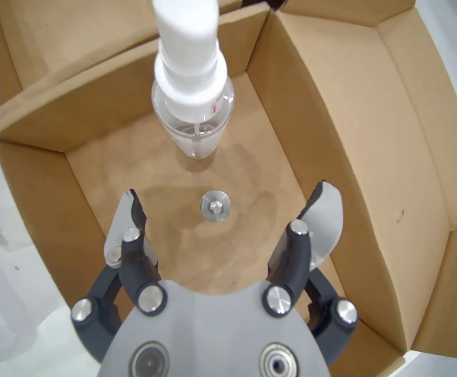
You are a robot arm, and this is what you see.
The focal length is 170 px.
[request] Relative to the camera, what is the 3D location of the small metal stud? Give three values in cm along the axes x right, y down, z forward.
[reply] [-0.7, 3.1, 17.7]
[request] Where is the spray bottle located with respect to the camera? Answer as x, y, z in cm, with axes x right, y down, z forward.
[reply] [-1.1, -2.9, 6.6]
